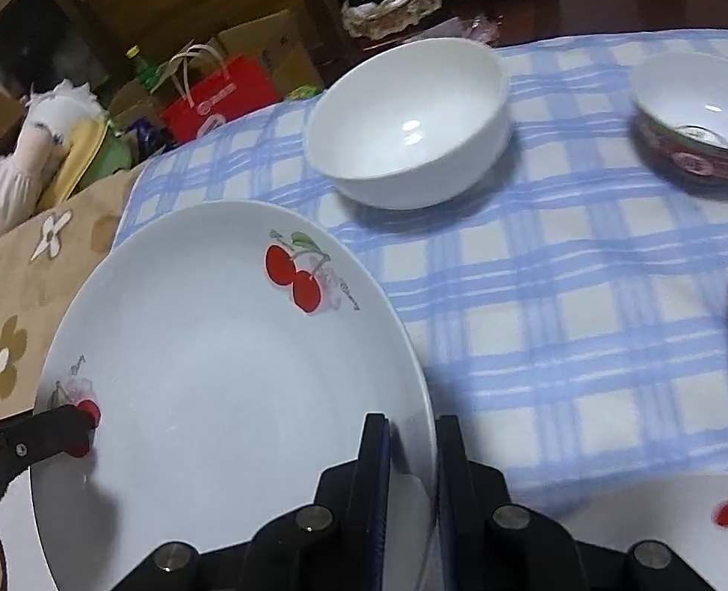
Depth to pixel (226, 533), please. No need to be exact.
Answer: Around 6 inches.
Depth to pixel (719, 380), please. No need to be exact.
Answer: Around 7 inches.
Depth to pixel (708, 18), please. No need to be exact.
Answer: Around 38 inches.
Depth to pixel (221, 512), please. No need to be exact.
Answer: Around 6 inches.
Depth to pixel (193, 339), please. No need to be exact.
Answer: Around 7 inches.
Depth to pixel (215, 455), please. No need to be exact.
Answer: Around 7 inches.
